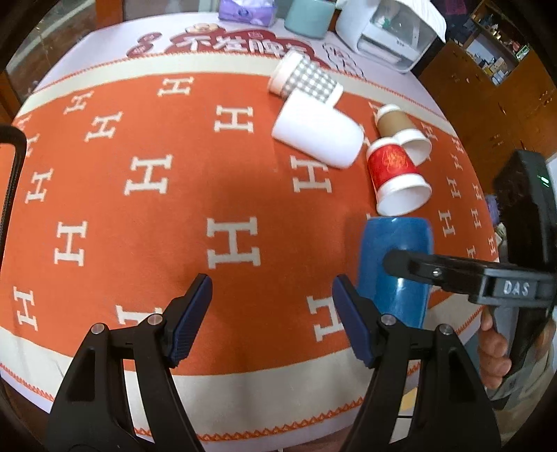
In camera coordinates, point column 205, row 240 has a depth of 7.6 inches.
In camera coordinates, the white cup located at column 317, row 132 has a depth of 8.4 inches.
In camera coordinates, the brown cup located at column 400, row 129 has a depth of 9.9 inches.
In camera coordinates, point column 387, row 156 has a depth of 8.9 inches.
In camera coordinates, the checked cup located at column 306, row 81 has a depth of 9.3 inches.
